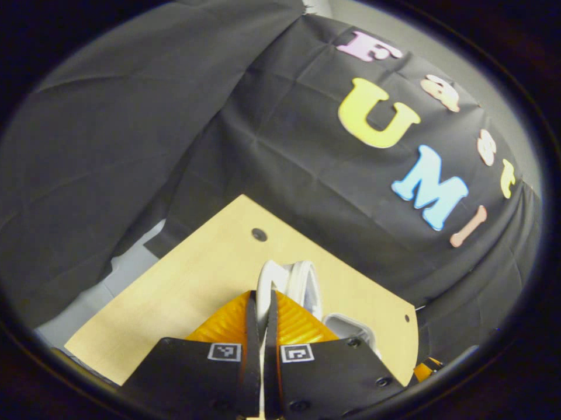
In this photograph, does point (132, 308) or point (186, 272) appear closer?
point (132, 308)

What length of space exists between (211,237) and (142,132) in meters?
0.54

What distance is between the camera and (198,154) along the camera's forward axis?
997 mm

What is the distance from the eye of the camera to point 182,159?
971mm

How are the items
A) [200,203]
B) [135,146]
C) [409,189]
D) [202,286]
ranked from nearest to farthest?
[202,286], [135,146], [409,189], [200,203]

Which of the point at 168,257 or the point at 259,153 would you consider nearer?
the point at 168,257

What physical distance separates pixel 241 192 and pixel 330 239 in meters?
0.55

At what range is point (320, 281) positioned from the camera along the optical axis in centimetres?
60.5

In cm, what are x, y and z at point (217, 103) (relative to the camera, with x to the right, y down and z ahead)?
(-31.5, -64.4, 79.7)

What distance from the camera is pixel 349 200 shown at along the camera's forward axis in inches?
33.93

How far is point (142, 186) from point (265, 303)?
35.90 inches

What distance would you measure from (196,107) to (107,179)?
0.54 m

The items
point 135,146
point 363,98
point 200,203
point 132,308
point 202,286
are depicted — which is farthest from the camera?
point 200,203

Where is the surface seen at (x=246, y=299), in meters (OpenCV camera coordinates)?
(-0.023, 0.073, 0.119)

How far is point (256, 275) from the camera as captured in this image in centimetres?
48.1

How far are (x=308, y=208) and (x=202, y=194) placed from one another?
0.64 meters

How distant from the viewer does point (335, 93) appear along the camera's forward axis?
0.70m

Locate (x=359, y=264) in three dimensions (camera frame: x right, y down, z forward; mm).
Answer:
(444, 337, 931)

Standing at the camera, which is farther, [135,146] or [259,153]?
[259,153]

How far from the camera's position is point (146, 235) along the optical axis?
121.5 centimetres

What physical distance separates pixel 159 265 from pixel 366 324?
2.369 feet

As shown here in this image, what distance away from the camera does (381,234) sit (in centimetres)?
85.7

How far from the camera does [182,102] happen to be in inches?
23.19
